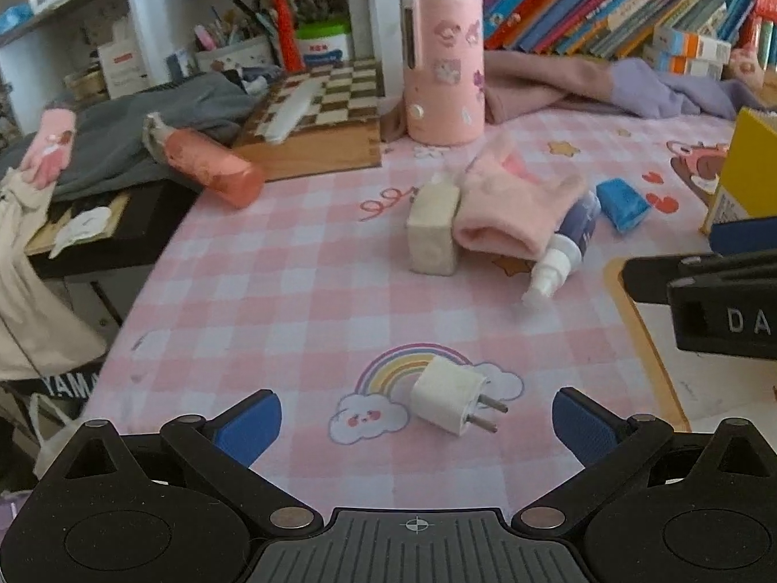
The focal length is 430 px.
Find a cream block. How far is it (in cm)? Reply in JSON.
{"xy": [432, 232], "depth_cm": 26.5}
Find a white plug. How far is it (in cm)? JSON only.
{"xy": [450, 401], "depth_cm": 19.2}
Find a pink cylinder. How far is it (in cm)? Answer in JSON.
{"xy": [443, 66], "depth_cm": 36.7}
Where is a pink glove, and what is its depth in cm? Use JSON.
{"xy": [509, 212], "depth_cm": 25.8}
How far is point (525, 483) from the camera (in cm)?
18.3
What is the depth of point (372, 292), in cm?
28.0
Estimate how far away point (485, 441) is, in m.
0.201
